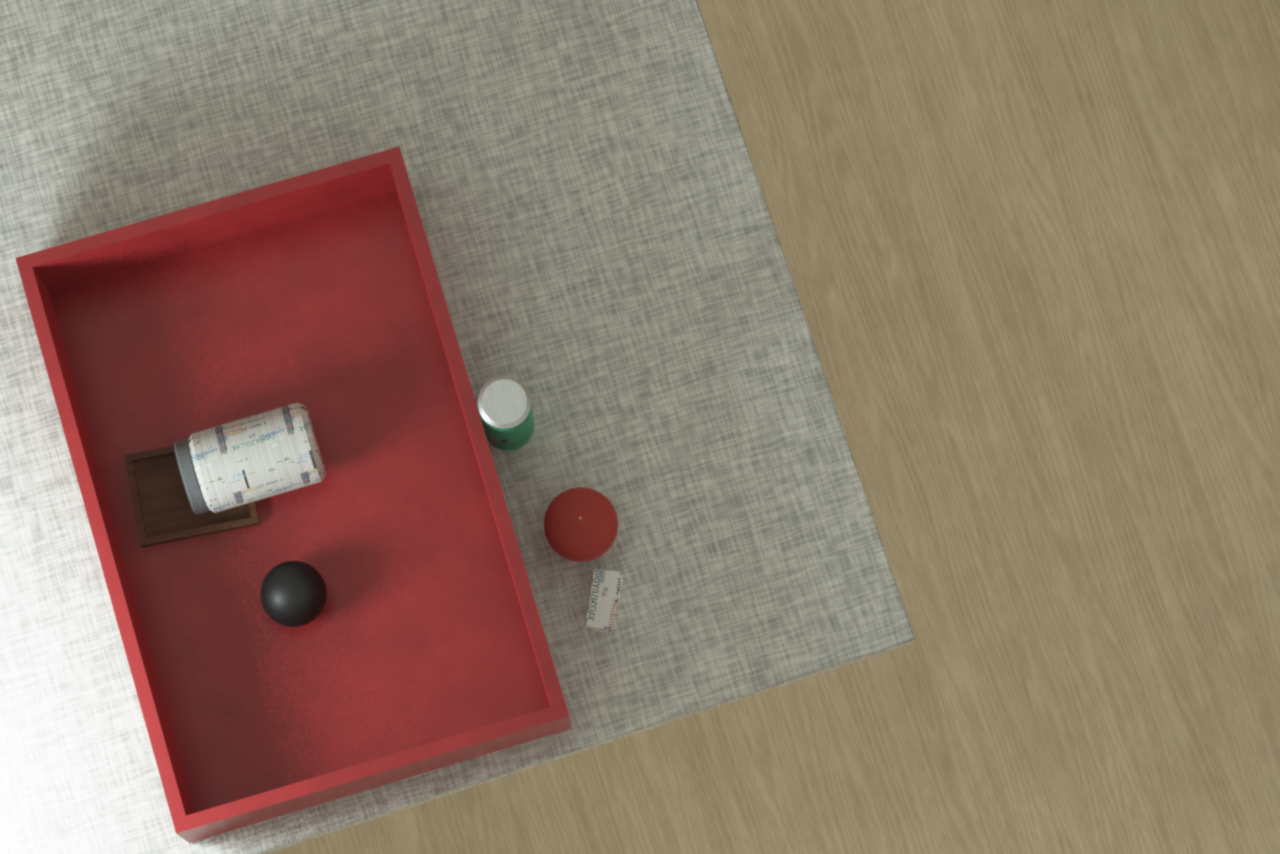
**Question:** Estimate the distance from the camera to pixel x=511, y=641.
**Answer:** 13 ft.

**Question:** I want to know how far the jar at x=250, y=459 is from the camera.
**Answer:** 13 ft.

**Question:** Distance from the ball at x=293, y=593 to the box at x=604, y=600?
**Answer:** 1 ft.

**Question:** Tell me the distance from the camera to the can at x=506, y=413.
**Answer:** 13 ft.

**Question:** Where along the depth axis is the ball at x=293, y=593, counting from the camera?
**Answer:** 13 ft.

